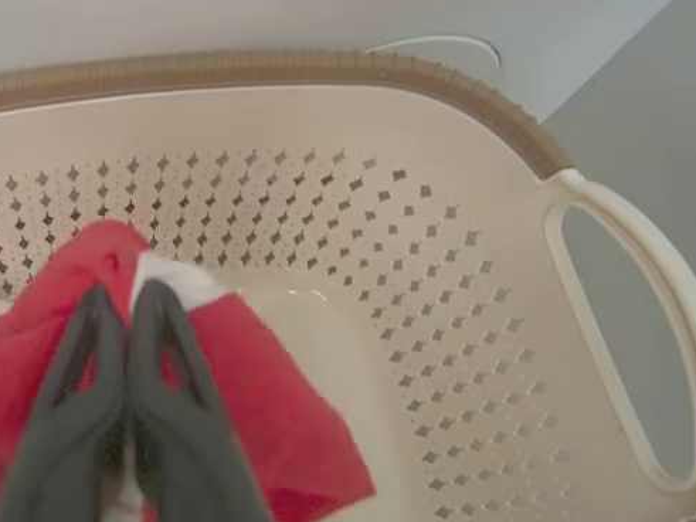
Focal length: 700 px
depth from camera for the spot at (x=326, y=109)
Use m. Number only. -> 0.275
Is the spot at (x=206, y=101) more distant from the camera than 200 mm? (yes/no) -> yes
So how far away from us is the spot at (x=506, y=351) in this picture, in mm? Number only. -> 281
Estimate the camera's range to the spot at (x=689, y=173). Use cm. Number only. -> 49.1
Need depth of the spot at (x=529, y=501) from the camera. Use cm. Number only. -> 27.3
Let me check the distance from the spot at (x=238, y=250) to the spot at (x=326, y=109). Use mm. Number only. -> 99
